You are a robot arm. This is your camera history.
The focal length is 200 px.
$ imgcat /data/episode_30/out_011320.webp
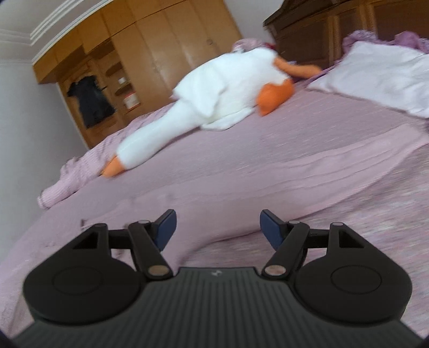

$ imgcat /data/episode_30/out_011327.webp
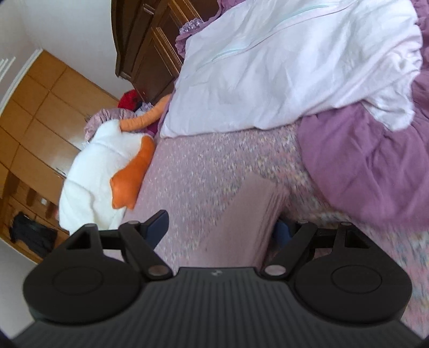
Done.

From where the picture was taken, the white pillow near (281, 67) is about 193 millimeters away.
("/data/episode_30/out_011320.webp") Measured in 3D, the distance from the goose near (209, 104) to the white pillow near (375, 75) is 594 millimeters.
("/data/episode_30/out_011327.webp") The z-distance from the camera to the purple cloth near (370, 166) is 103 millimeters.
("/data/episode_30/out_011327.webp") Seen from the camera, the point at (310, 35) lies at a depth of 161 millimeters.
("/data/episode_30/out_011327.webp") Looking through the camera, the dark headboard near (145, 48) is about 913 millimeters away.
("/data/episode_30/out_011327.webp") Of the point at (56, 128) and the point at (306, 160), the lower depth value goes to the point at (306, 160).
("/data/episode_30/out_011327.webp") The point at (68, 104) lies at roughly 1954 millimeters from the camera.
